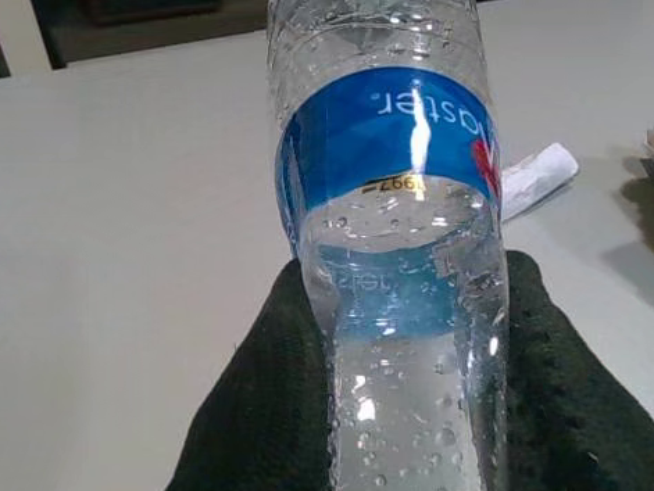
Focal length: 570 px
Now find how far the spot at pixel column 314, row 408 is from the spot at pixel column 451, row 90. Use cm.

roughly 5.9 cm

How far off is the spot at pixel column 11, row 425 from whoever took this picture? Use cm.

roughly 22.8 cm

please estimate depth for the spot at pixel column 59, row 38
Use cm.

roughly 94.0 cm

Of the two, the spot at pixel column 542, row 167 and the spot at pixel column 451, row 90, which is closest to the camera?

the spot at pixel column 451, row 90

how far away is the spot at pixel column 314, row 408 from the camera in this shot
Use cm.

roughly 6.8 cm

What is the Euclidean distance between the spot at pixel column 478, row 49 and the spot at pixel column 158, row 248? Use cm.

roughly 24.3 cm

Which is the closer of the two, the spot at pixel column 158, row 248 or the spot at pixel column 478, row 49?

the spot at pixel column 478, row 49

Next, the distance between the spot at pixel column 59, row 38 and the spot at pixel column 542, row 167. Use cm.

roughly 88.1 cm

